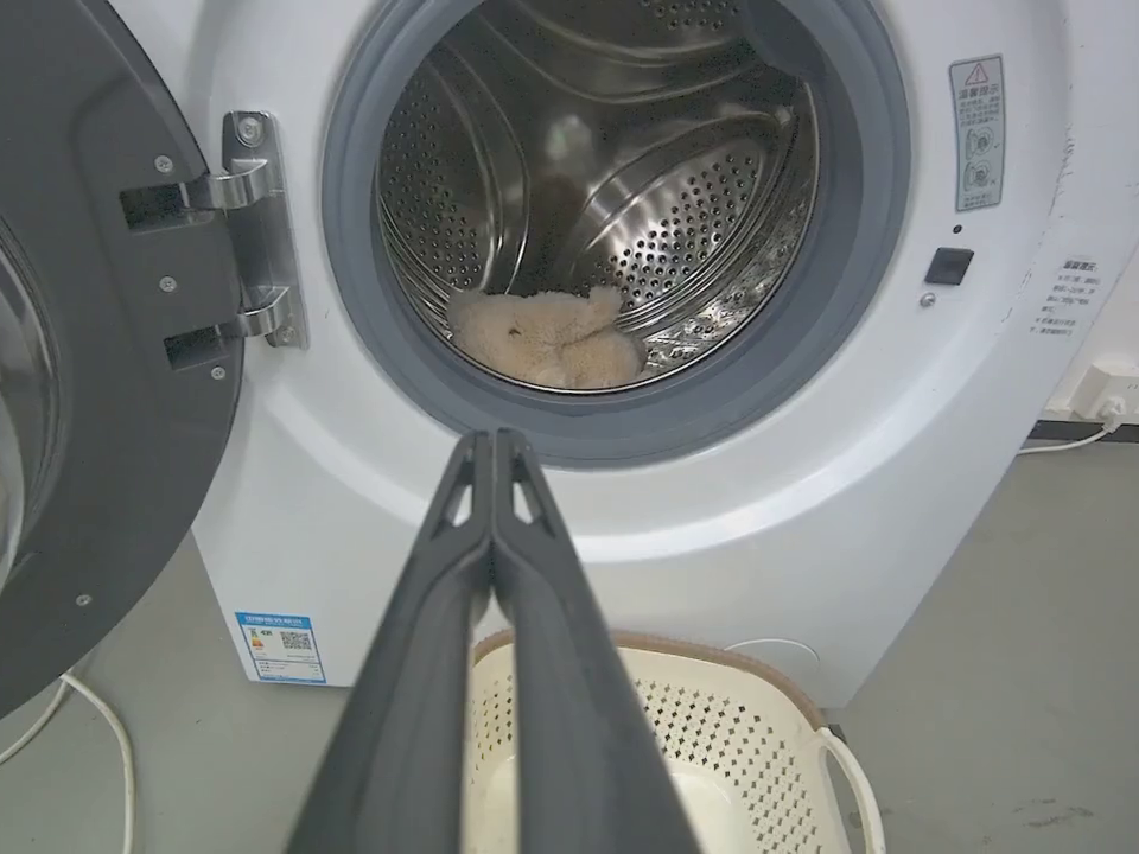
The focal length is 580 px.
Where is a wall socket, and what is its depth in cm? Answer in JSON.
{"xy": [1115, 377], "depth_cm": 92.7}
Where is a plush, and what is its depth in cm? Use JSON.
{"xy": [546, 339], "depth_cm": 53.7}
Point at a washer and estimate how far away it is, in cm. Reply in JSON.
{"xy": [140, 211], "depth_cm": 27.7}
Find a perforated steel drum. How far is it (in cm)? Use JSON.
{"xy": [598, 152], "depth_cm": 66.3}
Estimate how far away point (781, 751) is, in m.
0.47
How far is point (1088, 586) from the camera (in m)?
0.75
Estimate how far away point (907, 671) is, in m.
0.64
